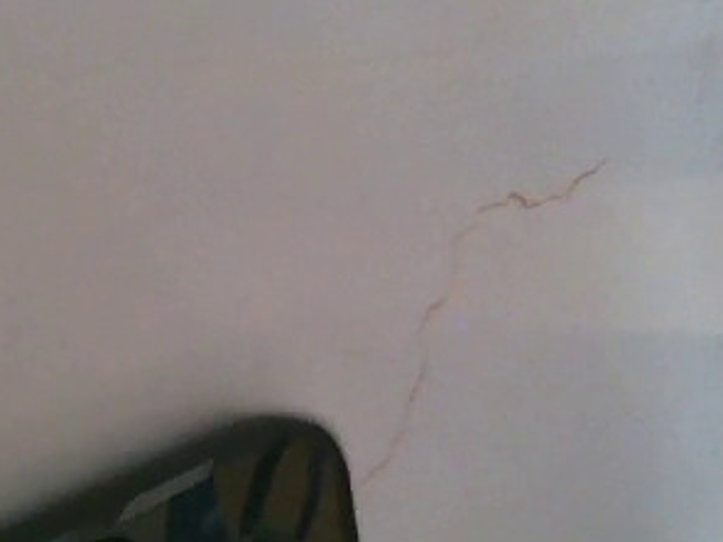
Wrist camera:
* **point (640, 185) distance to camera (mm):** 274
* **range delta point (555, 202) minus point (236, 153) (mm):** 83
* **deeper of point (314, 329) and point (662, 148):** point (662, 148)
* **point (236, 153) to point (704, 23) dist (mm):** 206
